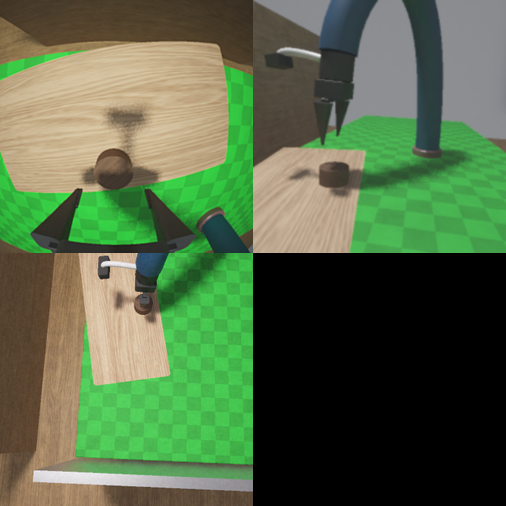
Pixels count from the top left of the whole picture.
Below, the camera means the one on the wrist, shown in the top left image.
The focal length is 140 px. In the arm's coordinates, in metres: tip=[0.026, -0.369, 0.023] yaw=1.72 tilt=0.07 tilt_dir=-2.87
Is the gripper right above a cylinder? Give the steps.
Cylinder: at (113, 169)
Spot straight below the gripper: (113, 169)
Gap right in the image ≈ 0.000 m
Gap up in the image ≈ 0.000 m
Image right, in the arm's axes = (cos(yaw), sin(yaw)) = (cos(1.72), sin(1.72)) = (-0.149, 0.989)
Image up, in the arm's axes = (-sin(yaw), cos(yaw)) = (-0.989, -0.149)
Move = gap right × image right + gap up × image up = 0.000 × (-0.149, 0.989) + 0.000 × (-0.989, -0.149) = (0.000, 0.000) m
Target = tip + move = (0.026, -0.369) + (0.000, 0.000) = (0.026, -0.369) m
Distance to move = √(0.000² + 0.000²) = 0.000 m
Lined up (within 0.02 m)? 0.000 < 0.02, so yes
